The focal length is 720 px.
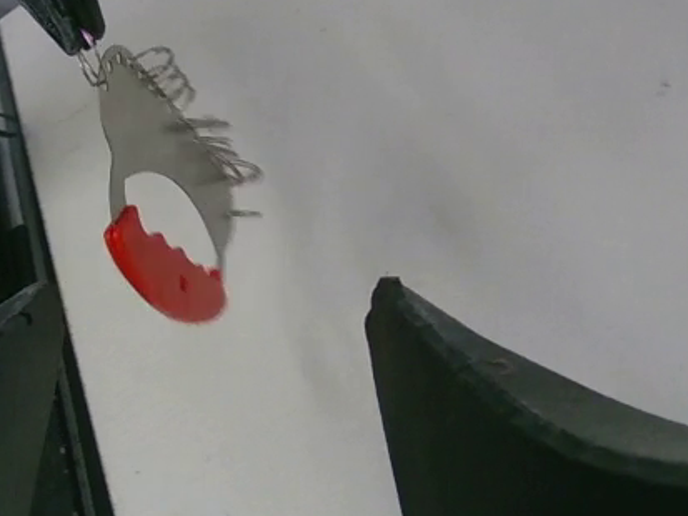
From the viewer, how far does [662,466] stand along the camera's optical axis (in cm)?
6.2

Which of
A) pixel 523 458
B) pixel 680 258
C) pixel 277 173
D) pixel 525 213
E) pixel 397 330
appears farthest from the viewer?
pixel 277 173

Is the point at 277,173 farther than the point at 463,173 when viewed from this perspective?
Yes

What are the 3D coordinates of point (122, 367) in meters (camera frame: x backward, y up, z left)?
(-0.476, -0.075, 0.151)

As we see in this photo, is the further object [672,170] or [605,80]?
[605,80]

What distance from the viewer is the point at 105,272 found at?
1.700 ft

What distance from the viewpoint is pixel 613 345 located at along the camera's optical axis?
0.393 metres

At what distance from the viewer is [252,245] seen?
0.487 metres

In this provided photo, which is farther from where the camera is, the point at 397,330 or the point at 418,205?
the point at 418,205

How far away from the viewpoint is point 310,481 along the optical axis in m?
0.407

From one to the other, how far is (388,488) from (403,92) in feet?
0.850

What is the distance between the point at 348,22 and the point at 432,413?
1.581ft

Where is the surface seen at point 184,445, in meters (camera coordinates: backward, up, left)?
(-0.439, -0.115, 0.099)

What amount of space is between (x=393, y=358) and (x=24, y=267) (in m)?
0.491

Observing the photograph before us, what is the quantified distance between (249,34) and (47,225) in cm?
22.9

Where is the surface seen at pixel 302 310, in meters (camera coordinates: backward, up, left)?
(-0.455, -0.032, 0.028)

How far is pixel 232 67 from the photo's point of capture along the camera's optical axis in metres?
0.566

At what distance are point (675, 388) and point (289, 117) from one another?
0.296 metres

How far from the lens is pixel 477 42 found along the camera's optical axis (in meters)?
0.501

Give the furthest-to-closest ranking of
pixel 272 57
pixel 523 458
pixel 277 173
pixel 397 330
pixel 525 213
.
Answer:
pixel 272 57
pixel 277 173
pixel 525 213
pixel 397 330
pixel 523 458

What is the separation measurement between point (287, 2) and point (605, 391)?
37.9 centimetres

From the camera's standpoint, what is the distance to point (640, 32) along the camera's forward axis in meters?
0.465

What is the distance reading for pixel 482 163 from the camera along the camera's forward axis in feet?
1.509
